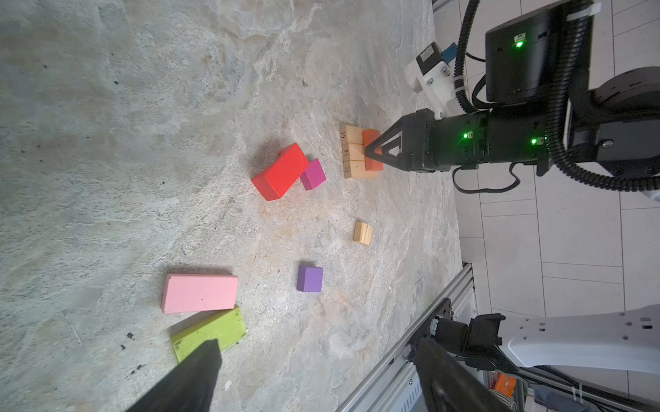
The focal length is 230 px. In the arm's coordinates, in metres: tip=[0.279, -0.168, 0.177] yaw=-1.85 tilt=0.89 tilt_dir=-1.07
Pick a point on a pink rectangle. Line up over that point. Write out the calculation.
Pink rectangle: pixel (193, 292)
Spot straight below the gripper: (203, 295)
Gap right in the image ≈ -0.008 m
Gap up in the image ≈ 0.004 m
Image right, in the arm's axes = (cos(yaw), sin(yaw)) = (cos(-1.85), sin(-1.85)) = (-0.276, -0.961)
Image up, in the arm's axes = (-sin(yaw), cos(yaw)) = (0.961, -0.276)
Move = gap right * image right + gap up * image up = -0.008 * (-0.276, -0.961) + 0.004 * (0.961, -0.276) = (0.006, 0.007) m
New position = tip + move = (0.279, -0.168) + (0.006, 0.007) = (0.285, -0.161) m
Distance to move = sqrt(0.006^2 + 0.007^2) = 0.009 m
Lined up to begin with (within 0.02 m)? 0.009 < 0.02, so yes
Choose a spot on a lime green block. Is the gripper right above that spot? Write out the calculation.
Lime green block: pixel (223, 327)
Spot straight below the gripper: (203, 295)
Gap right in the image ≈ 0.019 m
Gap up in the image ≈ -0.030 m
Image right, in the arm's axes = (cos(yaw), sin(yaw)) = (cos(-1.85), sin(-1.85)) = (-0.276, -0.961)
Image up, in the arm's axes = (-sin(yaw), cos(yaw)) = (0.961, -0.276)
Move = gap right * image right + gap up * image up = 0.019 * (-0.276, -0.961) + (-0.030) * (0.961, -0.276) = (-0.034, -0.010) m
New position = tip + move = (0.279, -0.168) + (-0.034, -0.010) = (0.245, -0.178) m
Distance to move = sqrt((-0.034)^2 + (-0.010)^2) = 0.035 m
Lined up (within 0.02 m)? 0.035 >= 0.02, so no
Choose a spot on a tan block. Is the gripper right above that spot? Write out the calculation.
Tan block: pixel (351, 149)
Spot straight below the gripper: (203, 295)
Gap right in the image ≈ 0.200 m
Gap up in the image ≈ 0.179 m
Image right, in the arm's axes = (cos(yaw), sin(yaw)) = (cos(-1.85), sin(-1.85)) = (-0.276, -0.961)
Image up, in the arm's axes = (-sin(yaw), cos(yaw)) = (0.961, -0.276)
Move = gap right * image right + gap up * image up = 0.200 * (-0.276, -0.961) + 0.179 * (0.961, -0.276) = (0.117, -0.242) m
New position = tip + move = (0.279, -0.168) + (0.117, -0.242) = (0.396, -0.410) m
Distance to move = sqrt(0.117^2 + (-0.242)^2) = 0.269 m
Lined up (within 0.02 m)? 0.269 >= 0.02, so no
